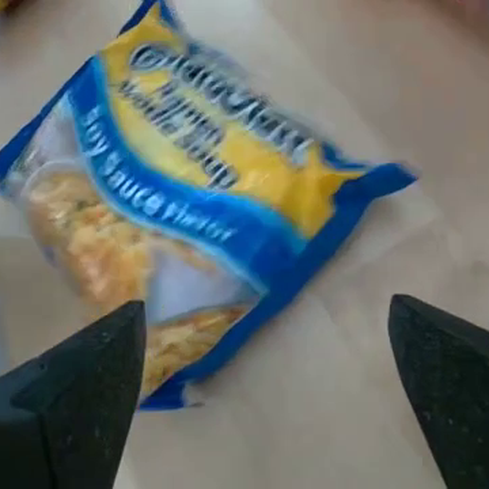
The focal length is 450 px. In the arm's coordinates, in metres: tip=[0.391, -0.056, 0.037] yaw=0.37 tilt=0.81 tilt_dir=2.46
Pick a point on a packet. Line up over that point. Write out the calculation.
Packet: pixel (192, 201)
Spot straight below the gripper: (314, 338)
Error right in the picture ≈ -0.028 m
Error up in the picture ≈ 0.040 m
Picture right, in the arm's axes = (cos(yaw), sin(yaw)) = (cos(0.37), sin(0.37)) = (0.932, 0.362)
Picture up, in the arm's axes = (-sin(yaw), cos(yaw)) = (-0.362, 0.932)
Move = error right · picture right + error up · picture up = -0.028 · (0.932, 0.362) + 0.040 · (-0.362, 0.932) = (-0.041, 0.027) m
Goal = tip + move = (0.391, -0.056) + (-0.041, 0.027) = (0.350, -0.029) m
Distance to move = √((-0.041)² + 0.027²) = 0.049 m
Lined up already (within 0.02 m)? 0.049 ≥ 0.02, so no
